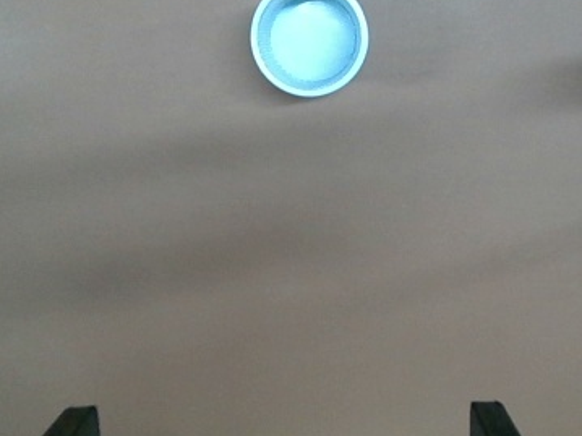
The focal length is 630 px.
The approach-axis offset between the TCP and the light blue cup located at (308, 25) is 16.0 in.
